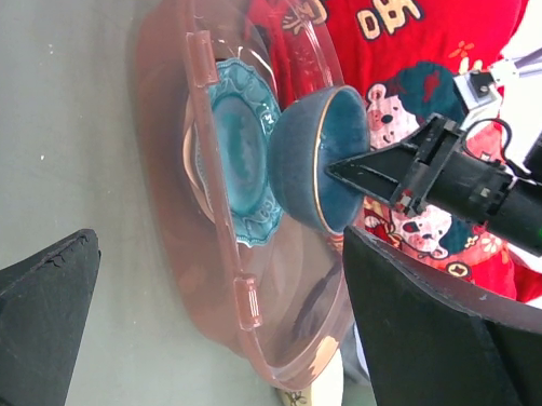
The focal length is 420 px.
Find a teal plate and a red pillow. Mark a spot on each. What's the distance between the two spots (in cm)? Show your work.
Teal plate: at (245, 109), depth ≈ 49.4 cm
Red pillow: at (416, 14), depth ≈ 55.5 cm
Gap in the image plane ≈ 26.9 cm
Depth gap = 55.5 - 49.4 = 6.1 cm
Distance = sqrt(gap in the image plane^2 + depth gap^2) = sqrt(26.9^2 + 6.1^2) = 27.6 cm
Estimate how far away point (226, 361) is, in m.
0.48
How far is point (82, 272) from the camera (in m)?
0.13
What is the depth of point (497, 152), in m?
0.63
